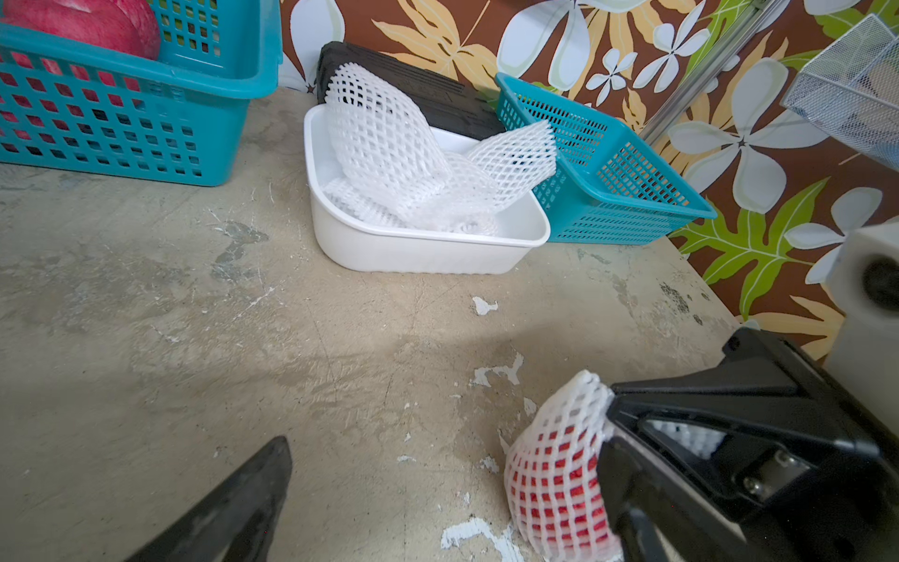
If this photo were rotated 180 degrees, would the teal basket @ (98, 110) end up left of centre?
Options: no | yes
no
If the teal basket @ (98, 110) were pushed a little toward the left edge of the frame, would it get farther from the centre?
Options: no | yes
yes
